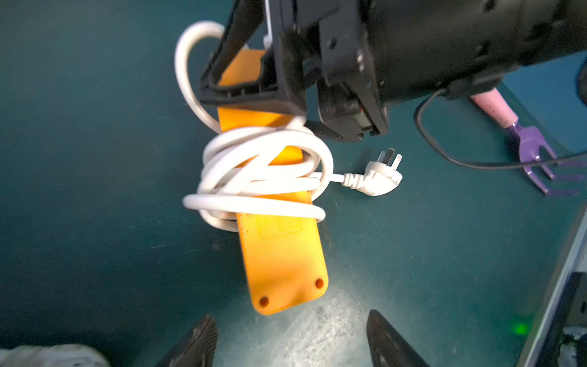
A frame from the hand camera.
the purple fork lateral position vs fingertips: right: 31.8 centimeters
the plug target offset from the jaw tips: right: 8.8 centimeters, up: 1.5 centimeters, forward: 12.0 centimeters
the purple fork camera depth: 27.3 centimeters
Vertical gripper aim correction toward the purple fork (wrist cam): up
